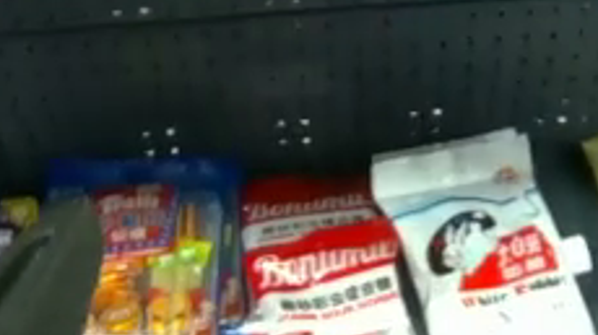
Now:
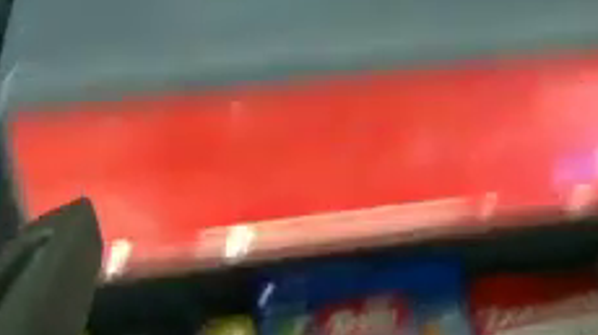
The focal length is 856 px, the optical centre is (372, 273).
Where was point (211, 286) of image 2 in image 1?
[17, 177]
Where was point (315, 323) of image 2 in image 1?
[89, 204]
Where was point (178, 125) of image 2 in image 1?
out of view
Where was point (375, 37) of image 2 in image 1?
out of view
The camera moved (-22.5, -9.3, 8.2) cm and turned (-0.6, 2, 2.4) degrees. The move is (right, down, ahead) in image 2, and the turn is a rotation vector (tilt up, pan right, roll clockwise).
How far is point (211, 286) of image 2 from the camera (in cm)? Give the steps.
Same point in image 1: (17, 177)
Lens distortion: small
Without the rotation = (17, 177) rotated by (0.6, -2, -2.4) degrees = (-23, 182)
Shift in x = -23 - 211 = -234 px
Pixels from centre = -23 - 372 = -395 px
Depth = (focal length * move right - pixels from centre * move ahead) / shift = (856 * (-22.5) - (-395) * 8.2) / (-234) = (-19260 - (-3239)) / (-234) = -16021 / (-234) = 68.5 cm
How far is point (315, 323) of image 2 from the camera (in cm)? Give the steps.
Same point in image 1: (89, 204)
Lens distortion: small
Without the rotation = (89, 204) rotated by (0.6, -2, -2.4) degrees = (52, 207)
Shift in x = 52 - 315 = -263 px
Pixels from centre = 52 - 372 = -320 px
Depth = (focal length * move right - pixels from centre * move ahead) / shift = (856 * (-22.5) - (-320) * 8.2) / (-263) = (-19260 - (-2624)) / (-263) = -16636 / (-263) = 63.3 cm
